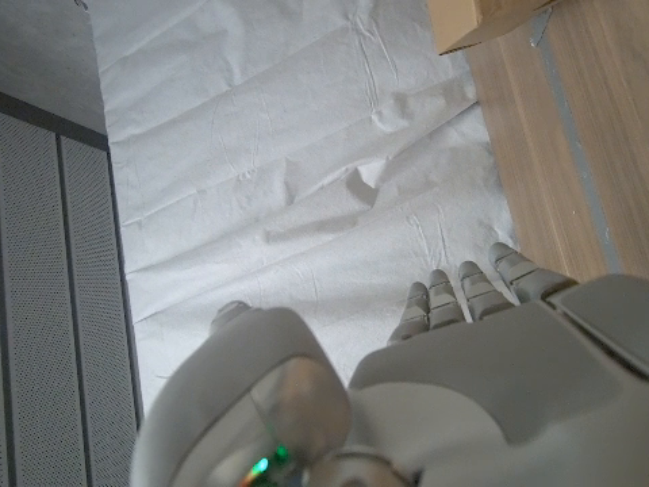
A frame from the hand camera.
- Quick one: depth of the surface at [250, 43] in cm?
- Maybe 72.9 cm.
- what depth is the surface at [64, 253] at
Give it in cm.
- The depth is 134.3 cm.
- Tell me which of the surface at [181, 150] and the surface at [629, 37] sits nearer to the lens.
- The surface at [629, 37] is nearer the lens.
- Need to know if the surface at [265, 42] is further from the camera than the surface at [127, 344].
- No
